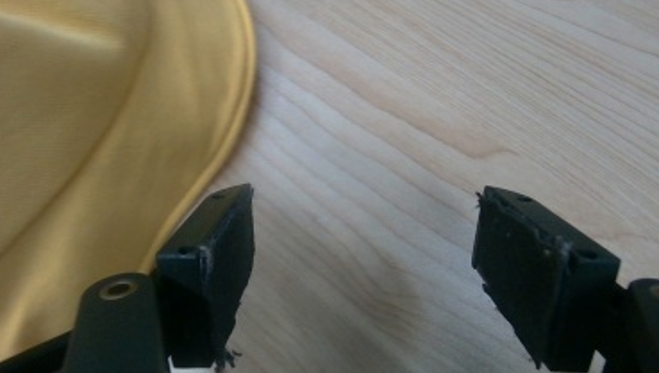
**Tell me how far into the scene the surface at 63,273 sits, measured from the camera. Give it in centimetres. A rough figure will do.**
10 cm

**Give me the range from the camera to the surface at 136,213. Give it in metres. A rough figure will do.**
0.11 m

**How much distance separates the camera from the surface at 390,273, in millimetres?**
131 mm

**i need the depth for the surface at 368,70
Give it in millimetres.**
164 mm

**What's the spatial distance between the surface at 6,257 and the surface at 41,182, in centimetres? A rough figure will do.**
2 cm

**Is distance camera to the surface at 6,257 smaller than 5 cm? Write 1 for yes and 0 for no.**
0

